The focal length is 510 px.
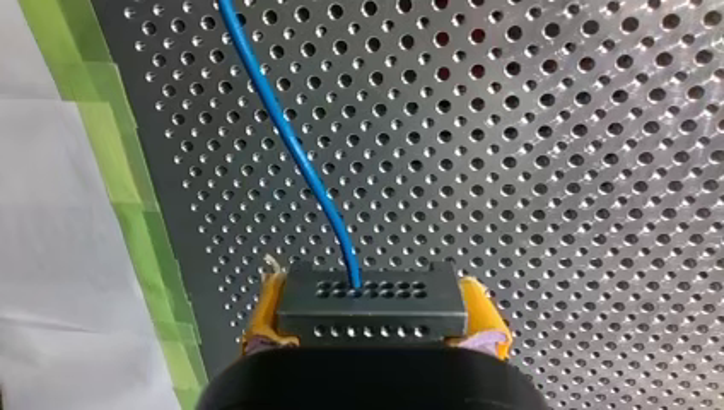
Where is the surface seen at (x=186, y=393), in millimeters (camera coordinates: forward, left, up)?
(527, 181, -178)

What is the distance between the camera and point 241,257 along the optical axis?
415mm

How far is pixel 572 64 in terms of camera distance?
294 millimetres

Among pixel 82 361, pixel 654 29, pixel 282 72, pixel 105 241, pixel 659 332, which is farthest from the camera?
pixel 82 361

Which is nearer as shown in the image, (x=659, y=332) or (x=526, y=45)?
(x=526, y=45)

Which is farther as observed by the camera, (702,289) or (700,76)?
(702,289)

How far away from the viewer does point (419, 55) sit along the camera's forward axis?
1.002 feet

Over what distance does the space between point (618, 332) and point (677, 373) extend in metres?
0.07

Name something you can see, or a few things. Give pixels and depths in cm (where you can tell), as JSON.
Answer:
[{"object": "worktop", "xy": [554, 171], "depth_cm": 33.2}, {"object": "connector", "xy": [371, 301]}]

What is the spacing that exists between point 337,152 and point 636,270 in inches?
8.85

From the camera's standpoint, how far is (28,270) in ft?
1.59

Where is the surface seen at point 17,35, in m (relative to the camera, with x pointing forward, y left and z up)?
(0.341, 0.230, 0.122)

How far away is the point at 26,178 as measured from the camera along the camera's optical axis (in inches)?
16.28

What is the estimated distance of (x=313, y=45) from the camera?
31.4 centimetres

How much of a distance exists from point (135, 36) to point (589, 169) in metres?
0.30

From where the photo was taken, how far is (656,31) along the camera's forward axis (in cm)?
27.9

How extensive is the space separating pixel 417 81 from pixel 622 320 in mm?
239

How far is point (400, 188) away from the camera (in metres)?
0.36
